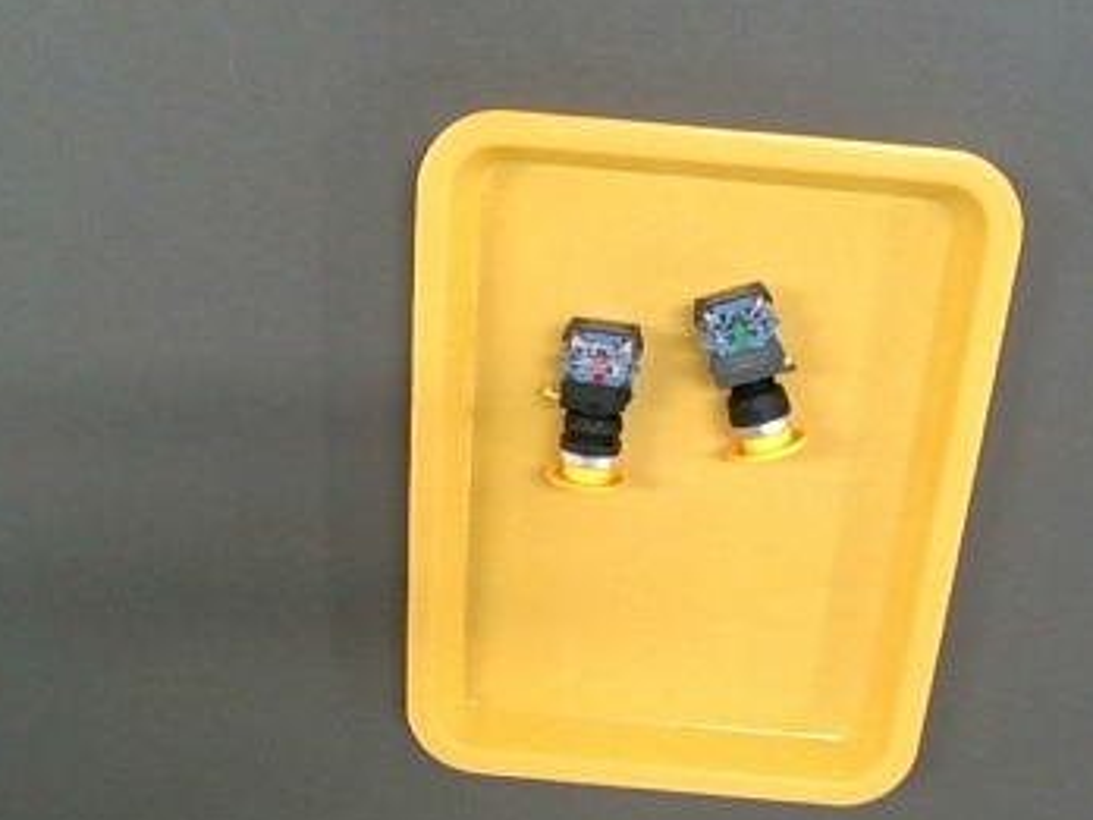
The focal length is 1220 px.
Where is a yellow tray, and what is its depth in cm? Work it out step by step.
Location: (701, 629)
Edges: (669, 787), (726, 133)
Apparent size = √((726 − 669)² + (787 − 133)²) = 656 px
Real size ≈ 33.1 cm
Distance from the camera = focal length × real size / apparent size = 1220 × 33.1 / 656 = 61.6 cm
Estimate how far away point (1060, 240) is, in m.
0.557
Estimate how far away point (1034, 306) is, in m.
0.569
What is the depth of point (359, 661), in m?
0.655
